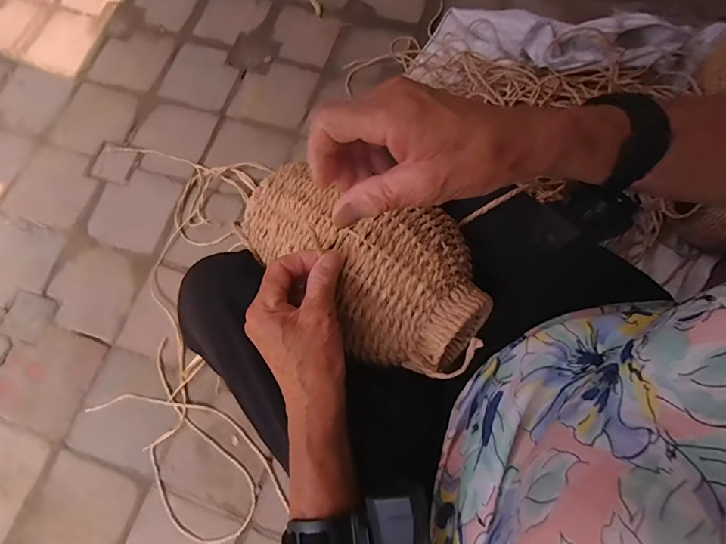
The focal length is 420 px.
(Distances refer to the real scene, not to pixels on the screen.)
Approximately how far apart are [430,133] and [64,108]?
119.6cm

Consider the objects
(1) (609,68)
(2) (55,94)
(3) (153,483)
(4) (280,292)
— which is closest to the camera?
(4) (280,292)

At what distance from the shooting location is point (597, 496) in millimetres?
204

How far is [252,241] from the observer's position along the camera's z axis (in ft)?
1.454

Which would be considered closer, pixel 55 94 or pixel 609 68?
pixel 609 68

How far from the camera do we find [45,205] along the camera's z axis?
97.7 cm

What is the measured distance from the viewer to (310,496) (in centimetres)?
26.6

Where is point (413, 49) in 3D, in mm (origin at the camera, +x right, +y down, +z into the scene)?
(131, -589, 1124)

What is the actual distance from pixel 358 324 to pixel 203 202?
2.475ft

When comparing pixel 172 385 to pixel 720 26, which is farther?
pixel 720 26

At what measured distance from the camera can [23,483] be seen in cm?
78.5

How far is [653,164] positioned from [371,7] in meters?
1.156

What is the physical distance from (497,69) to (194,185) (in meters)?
0.770

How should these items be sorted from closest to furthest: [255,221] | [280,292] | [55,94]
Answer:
[280,292]
[255,221]
[55,94]

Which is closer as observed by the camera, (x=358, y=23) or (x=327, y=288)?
(x=327, y=288)

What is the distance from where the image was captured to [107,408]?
0.828 metres

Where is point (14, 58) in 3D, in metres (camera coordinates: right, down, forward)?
(-0.966, -0.592, 1.133)

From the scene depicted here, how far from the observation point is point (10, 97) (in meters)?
1.091

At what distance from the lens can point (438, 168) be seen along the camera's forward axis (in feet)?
0.752

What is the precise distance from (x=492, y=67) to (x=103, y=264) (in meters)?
1.017

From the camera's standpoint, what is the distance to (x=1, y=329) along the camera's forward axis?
0.887 meters

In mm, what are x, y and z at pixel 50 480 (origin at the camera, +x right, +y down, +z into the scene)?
(-603, 402, 790)

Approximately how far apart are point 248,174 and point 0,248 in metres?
0.586
